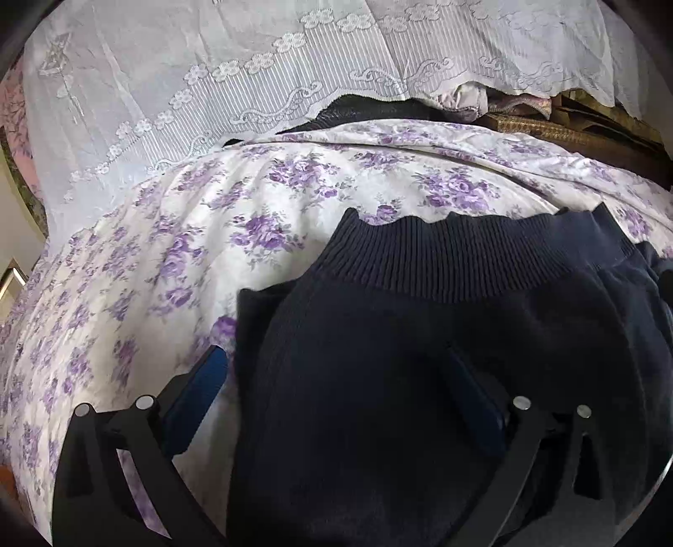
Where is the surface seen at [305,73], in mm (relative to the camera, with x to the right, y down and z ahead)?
(-46, -341, 332)

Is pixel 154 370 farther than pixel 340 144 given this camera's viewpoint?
No

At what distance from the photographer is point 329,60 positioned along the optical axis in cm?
31.3

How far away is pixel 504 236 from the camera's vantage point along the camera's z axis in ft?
0.441

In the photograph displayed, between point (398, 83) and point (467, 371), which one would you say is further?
point (398, 83)

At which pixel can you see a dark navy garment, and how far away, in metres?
[420,336], 0.114 metres

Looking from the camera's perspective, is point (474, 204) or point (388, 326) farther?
point (474, 204)

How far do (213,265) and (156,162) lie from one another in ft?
1.485

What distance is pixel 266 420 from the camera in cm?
9.2

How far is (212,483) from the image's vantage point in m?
0.080

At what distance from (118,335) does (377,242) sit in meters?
0.209

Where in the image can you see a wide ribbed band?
(471, 256)

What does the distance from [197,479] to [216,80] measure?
0.526 m

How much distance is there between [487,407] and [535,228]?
135 mm

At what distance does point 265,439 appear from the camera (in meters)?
0.088

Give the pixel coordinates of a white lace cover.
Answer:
[252,84]

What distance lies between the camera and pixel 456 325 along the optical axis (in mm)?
115

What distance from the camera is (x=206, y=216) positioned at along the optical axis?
8.75 inches

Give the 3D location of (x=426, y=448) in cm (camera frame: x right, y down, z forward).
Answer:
(3.7, 6.8, 8.1)

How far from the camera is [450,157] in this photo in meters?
0.236
